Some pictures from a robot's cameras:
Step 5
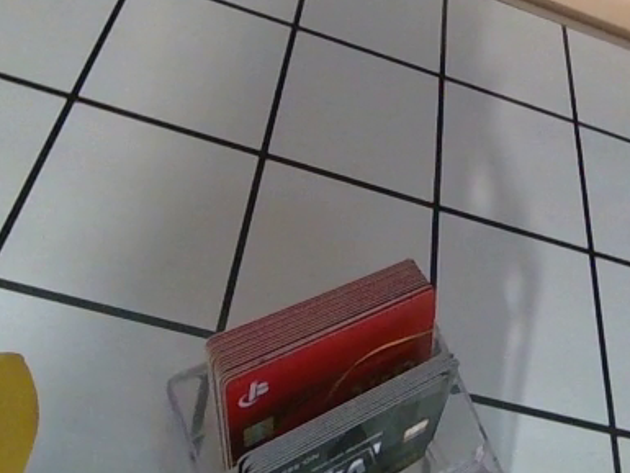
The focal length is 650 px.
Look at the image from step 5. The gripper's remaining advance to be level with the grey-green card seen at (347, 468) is 8 cm.
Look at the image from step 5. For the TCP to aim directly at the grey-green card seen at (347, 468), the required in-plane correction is 0 cm left and 13 cm down.
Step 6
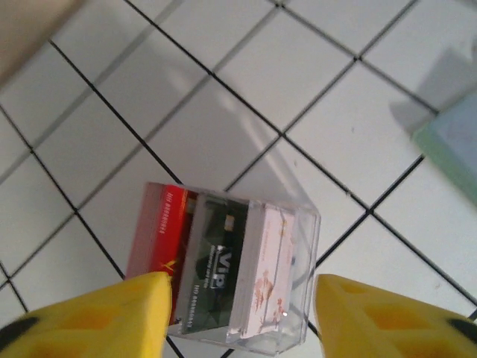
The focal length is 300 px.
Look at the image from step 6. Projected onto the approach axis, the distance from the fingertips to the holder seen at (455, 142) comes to 15 cm.
